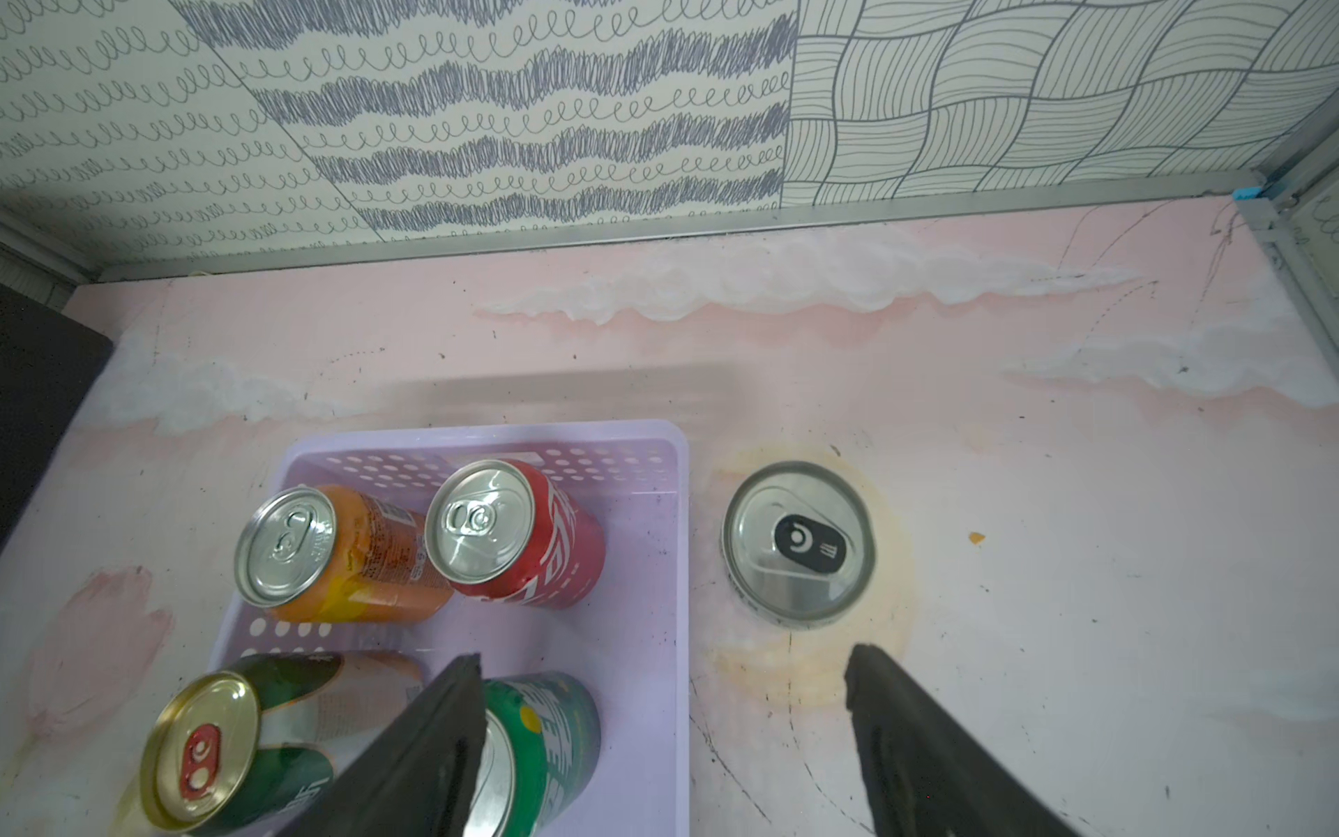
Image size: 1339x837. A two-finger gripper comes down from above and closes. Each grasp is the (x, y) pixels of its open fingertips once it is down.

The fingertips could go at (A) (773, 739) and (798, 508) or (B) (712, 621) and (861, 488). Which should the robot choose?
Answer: B

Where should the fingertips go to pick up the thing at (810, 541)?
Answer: [[712, 500], [877, 614]]

